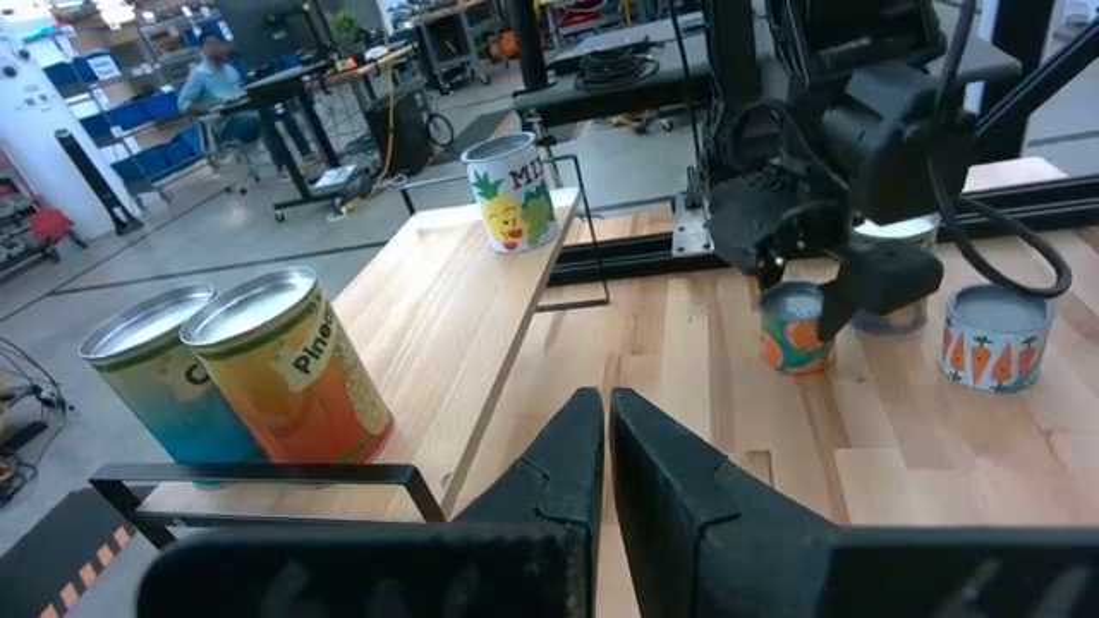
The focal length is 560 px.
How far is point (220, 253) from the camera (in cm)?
373.7
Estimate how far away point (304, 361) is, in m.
0.266
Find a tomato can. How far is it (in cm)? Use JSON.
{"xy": [792, 302], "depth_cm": 47.5}
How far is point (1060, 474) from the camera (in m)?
0.352
